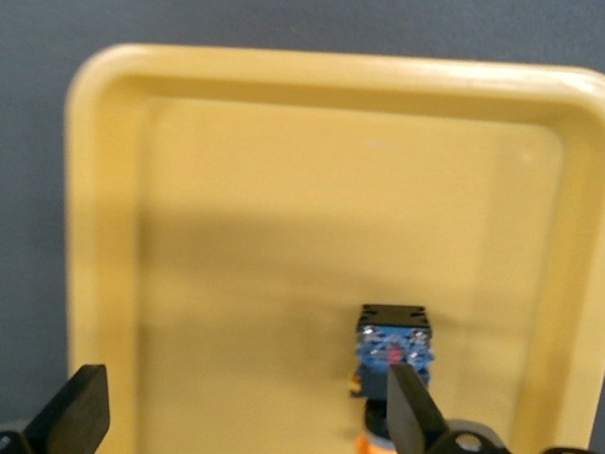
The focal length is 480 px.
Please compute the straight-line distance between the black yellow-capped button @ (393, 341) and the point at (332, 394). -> 2.5 inches
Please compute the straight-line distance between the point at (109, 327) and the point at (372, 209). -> 6.4 inches
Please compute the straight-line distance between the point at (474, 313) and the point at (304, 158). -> 4.7 inches
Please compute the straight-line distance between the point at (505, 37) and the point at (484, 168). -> 2.4 inches
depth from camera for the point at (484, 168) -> 9.3 inches
